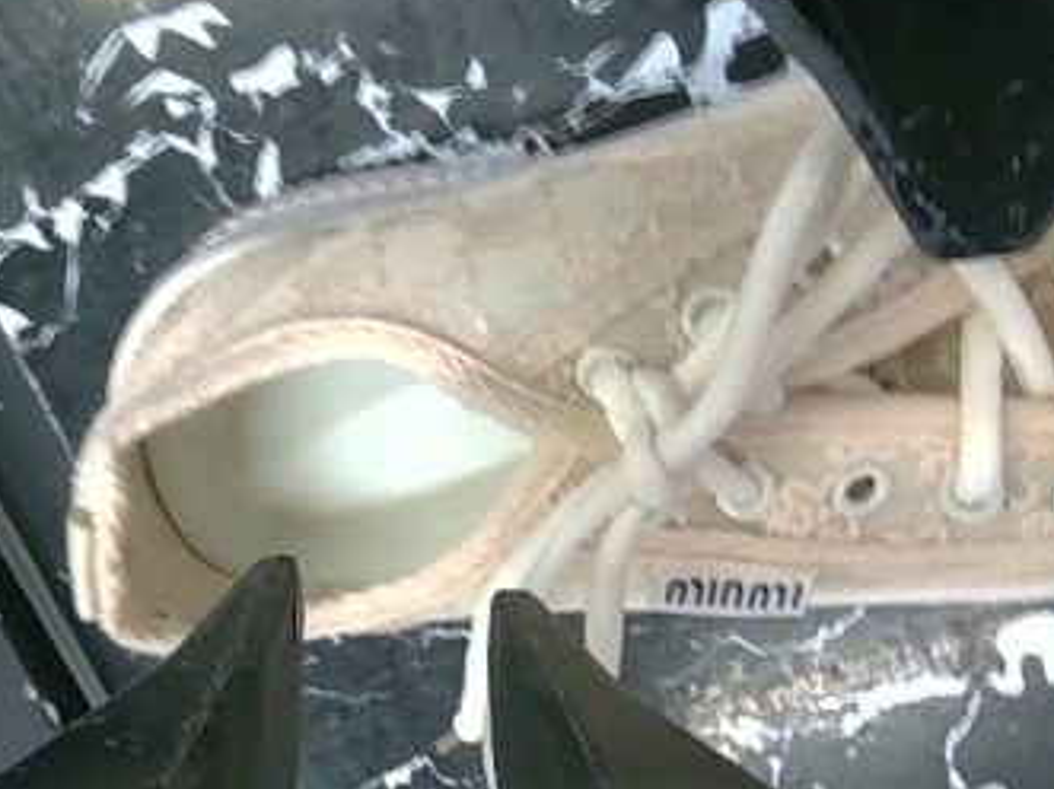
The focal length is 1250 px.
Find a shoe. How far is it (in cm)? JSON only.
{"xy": [657, 370], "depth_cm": 16.4}
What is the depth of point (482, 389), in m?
0.170
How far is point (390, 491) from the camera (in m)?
0.216
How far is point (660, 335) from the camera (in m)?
0.166
